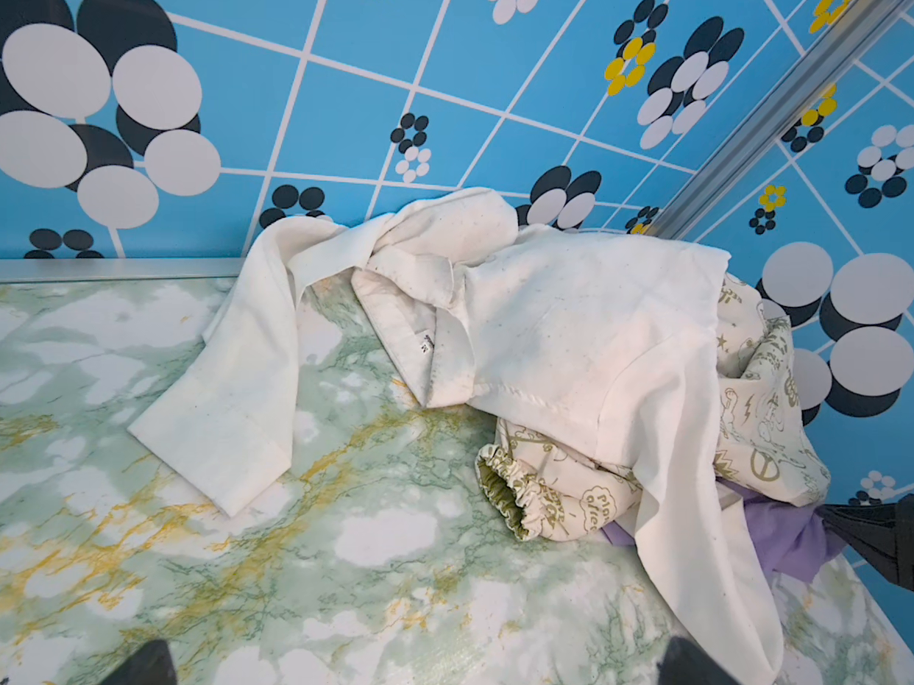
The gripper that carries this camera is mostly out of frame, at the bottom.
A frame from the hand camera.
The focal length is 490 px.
Tell the distance of the fingers tips to the white cloth at (x=567, y=333). 38.3 cm
In the left-right direction, how far is the beige cartoon-printed cloth at (x=557, y=496) from the fingers? right 13.1 cm
gripper pushed 13 cm where it points... still short of the beige cartoon-printed cloth at (x=557, y=496)? Reply YES or NO. YES
